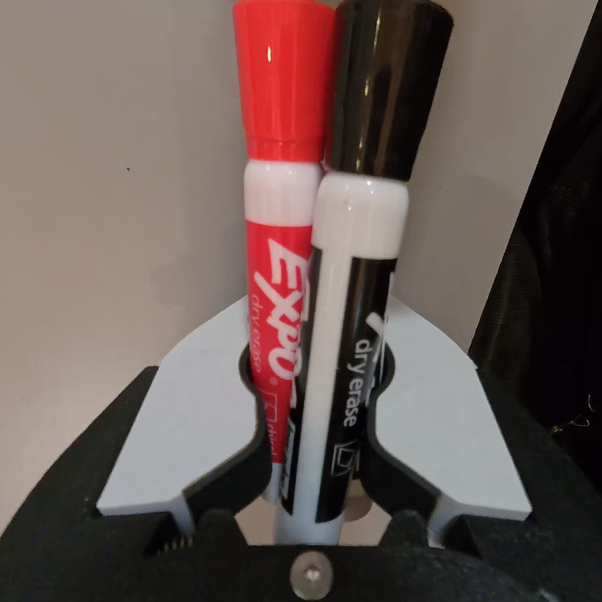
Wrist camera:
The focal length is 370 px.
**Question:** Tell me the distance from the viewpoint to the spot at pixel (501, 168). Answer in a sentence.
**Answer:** The distance between the lens and the spot at pixel (501, 168) is 16.5 centimeters.

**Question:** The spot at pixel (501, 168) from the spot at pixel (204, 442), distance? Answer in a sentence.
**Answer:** Taking depth into account, the spot at pixel (501, 168) and the spot at pixel (204, 442) are 16.7 centimeters apart.

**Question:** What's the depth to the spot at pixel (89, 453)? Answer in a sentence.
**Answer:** Relative to the camera, the spot at pixel (89, 453) sits at a depth of 7.1 centimeters.

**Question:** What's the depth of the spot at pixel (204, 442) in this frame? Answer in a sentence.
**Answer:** From where the picture was taken, the spot at pixel (204, 442) is about 7.3 centimeters away.

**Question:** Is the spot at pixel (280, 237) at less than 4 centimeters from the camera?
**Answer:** no

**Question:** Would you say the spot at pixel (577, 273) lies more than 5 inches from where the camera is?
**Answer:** yes

